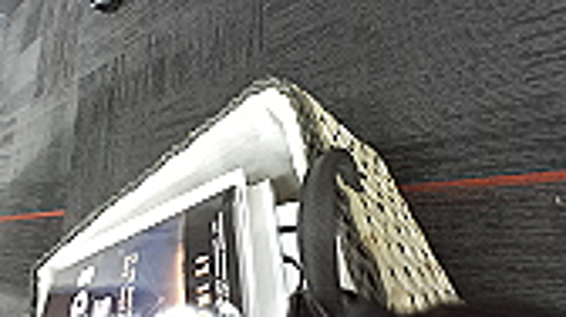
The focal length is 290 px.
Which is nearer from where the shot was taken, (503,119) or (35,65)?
(503,119)

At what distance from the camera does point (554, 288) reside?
235 mm

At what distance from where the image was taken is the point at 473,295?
26.3cm

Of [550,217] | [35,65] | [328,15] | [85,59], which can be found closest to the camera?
[550,217]

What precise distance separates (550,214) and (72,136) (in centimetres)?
93.7

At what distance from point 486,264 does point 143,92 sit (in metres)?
0.64

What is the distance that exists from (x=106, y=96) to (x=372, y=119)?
2.122 ft

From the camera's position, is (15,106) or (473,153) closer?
(473,153)

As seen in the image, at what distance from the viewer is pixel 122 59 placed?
0.69 m

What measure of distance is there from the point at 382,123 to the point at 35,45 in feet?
4.34

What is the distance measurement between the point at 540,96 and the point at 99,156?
769mm

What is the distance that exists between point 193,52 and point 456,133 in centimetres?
45.4

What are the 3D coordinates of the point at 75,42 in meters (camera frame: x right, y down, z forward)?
(-0.592, -0.354, 0.869)

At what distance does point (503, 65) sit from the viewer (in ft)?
0.91

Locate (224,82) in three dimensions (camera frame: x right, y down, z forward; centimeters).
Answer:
(-8.4, -13.1, 48.9)

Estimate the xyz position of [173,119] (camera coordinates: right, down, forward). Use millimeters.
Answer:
(-189, -77, 549)

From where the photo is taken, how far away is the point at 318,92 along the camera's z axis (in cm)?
38.7

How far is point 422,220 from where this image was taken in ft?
0.97

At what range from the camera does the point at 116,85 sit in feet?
2.26

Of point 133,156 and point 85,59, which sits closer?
point 133,156

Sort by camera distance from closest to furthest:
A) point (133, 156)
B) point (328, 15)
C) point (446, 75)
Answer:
point (446, 75)
point (328, 15)
point (133, 156)

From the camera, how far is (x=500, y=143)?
270mm

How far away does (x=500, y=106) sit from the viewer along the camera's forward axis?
0.27 m
